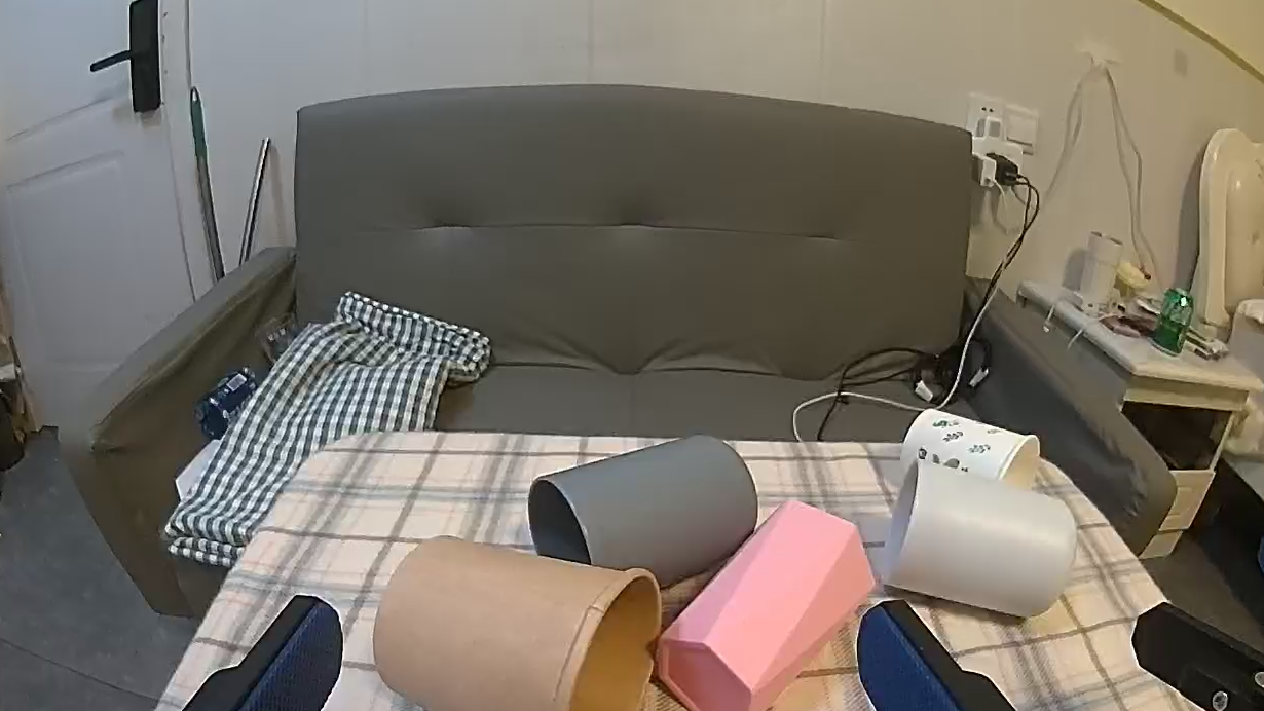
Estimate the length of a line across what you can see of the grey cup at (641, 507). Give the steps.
Actual size ≈ 6.5 cm
Edge pixels: (627, 453), (663, 585)
Size in pixels = √((663 − 627)² + (585 − 453)²) = 137 px
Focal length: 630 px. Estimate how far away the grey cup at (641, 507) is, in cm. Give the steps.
Depth = focal length × actual size ÷ size in pixels = 630 × 6.5 ÷ 137 = 29.9 cm
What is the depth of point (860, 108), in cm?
93.3
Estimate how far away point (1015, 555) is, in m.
0.268
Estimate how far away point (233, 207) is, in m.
1.054
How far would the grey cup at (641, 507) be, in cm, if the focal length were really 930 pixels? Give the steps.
Depth = focal length × actual size ÷ size in pixels = 930 × 6.5 ÷ 137 = 44.1 cm
